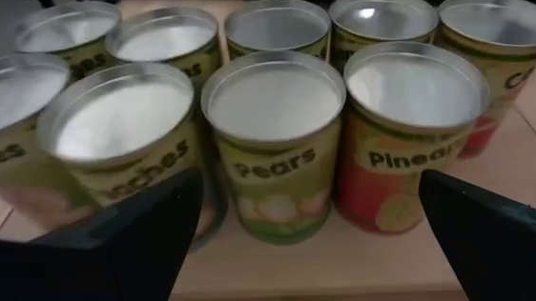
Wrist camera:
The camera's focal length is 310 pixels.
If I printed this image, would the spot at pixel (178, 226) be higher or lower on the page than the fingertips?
lower
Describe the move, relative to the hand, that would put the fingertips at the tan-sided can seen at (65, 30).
left by 0.162 m / up by 0.050 m / forward by 0.119 m
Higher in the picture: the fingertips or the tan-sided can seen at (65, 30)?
the tan-sided can seen at (65, 30)
